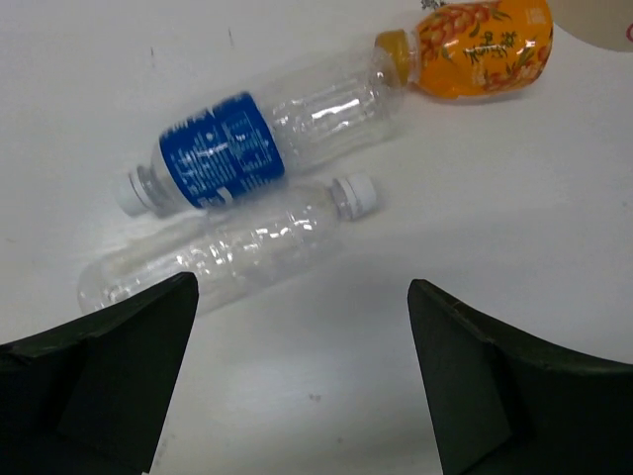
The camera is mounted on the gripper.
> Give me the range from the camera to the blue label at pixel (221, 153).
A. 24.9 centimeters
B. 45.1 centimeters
A. 24.9 centimeters
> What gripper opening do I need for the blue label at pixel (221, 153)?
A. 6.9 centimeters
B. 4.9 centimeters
A. 6.9 centimeters
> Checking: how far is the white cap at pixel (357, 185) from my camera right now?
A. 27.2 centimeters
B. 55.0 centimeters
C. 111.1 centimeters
A. 27.2 centimeters
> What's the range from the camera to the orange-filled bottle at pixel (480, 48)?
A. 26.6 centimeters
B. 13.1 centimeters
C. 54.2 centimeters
A. 26.6 centimeters
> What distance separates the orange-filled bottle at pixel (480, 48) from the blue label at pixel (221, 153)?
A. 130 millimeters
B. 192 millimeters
B. 192 millimeters
